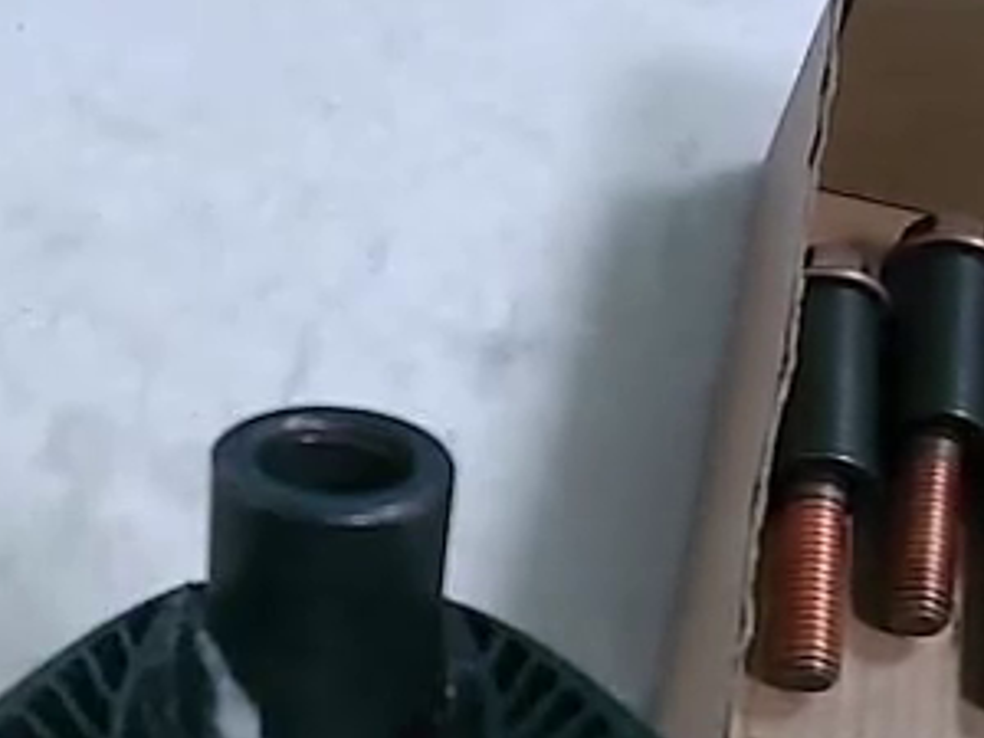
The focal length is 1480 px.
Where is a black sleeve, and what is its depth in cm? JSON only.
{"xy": [329, 608], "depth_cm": 11.7}
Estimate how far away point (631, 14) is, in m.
0.298
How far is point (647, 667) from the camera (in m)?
0.213
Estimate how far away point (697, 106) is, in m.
0.284
